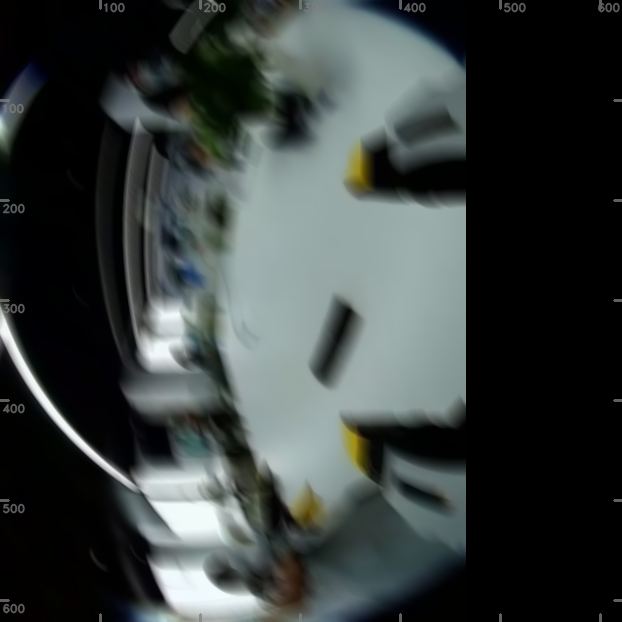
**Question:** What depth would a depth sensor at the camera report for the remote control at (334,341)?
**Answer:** approx. 30.4 centimetres

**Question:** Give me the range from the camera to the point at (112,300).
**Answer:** approx. 341.2 centimetres

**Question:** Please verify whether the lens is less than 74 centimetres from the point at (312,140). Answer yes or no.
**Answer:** yes

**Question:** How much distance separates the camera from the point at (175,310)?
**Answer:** approx. 564.1 centimetres

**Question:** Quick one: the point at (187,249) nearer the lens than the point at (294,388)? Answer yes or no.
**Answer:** no

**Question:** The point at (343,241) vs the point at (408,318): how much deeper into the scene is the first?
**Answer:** approx. 10.4 centimetres

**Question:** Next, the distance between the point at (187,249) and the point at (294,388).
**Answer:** approx. 343.6 centimetres

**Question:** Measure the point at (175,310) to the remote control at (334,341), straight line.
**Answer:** approx. 580.3 centimetres

